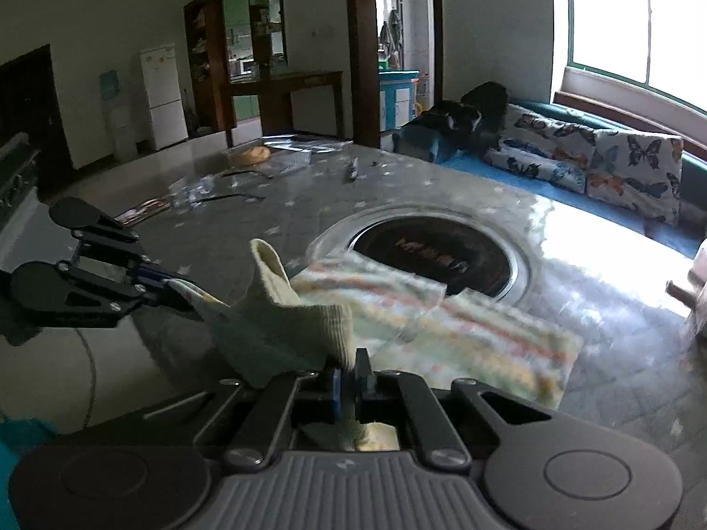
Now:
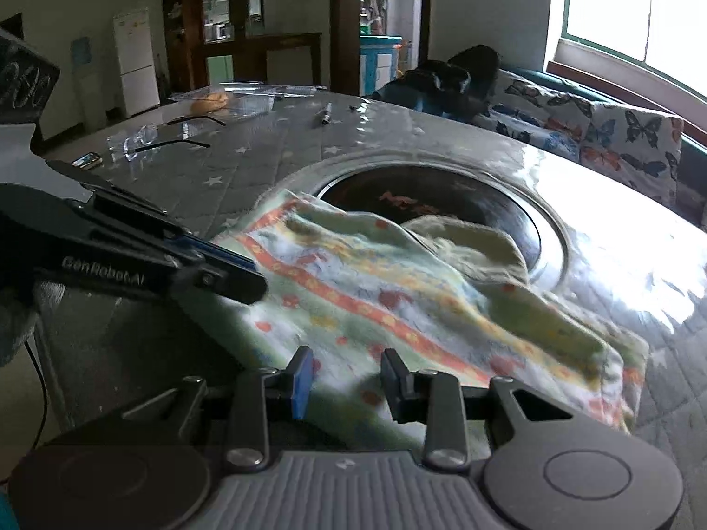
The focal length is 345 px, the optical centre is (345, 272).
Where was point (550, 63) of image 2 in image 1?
[557, 94]
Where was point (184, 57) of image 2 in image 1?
[210, 92]
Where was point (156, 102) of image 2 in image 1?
[185, 136]
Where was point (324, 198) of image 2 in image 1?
[355, 246]
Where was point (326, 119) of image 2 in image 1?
[354, 175]
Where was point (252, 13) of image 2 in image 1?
[275, 52]
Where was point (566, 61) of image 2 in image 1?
[572, 89]
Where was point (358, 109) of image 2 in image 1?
[380, 164]
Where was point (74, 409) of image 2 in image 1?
[196, 382]
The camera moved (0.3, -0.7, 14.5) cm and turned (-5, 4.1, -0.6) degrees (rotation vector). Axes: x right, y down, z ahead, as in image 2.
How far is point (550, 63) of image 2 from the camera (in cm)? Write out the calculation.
In image 1: (557, 94)
Lens distortion: too large to triangulate
Depth ≈ 159.7 cm
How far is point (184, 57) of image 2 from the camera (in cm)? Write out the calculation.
In image 1: (210, 92)
Lens distortion: too large to triangulate
Depth ≈ 343.2 cm
